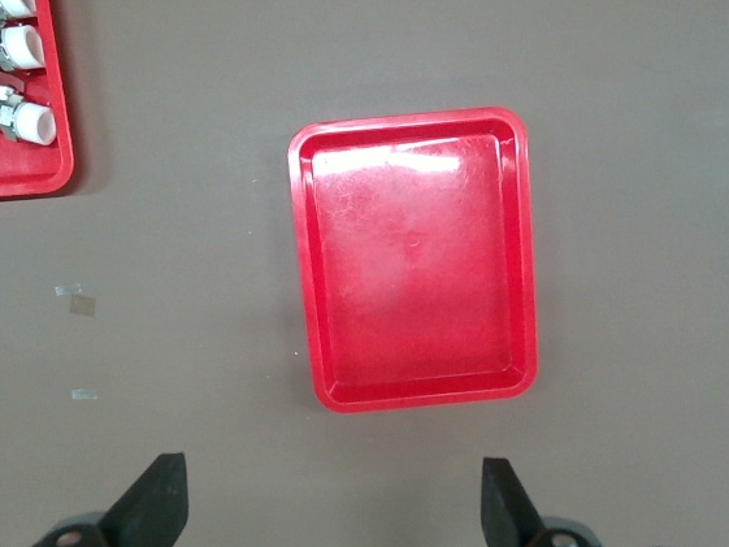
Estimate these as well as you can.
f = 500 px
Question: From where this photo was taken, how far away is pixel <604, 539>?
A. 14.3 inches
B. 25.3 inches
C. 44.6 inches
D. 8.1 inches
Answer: B

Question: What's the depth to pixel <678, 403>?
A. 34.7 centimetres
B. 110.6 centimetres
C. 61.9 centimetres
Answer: C

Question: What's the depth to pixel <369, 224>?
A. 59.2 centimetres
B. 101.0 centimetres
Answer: A

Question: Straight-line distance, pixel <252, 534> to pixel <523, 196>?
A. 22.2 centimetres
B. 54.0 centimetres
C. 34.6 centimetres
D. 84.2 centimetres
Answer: B

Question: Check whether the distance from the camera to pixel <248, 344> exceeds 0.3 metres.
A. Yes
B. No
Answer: A

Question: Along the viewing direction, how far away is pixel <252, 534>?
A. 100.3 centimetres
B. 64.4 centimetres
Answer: B

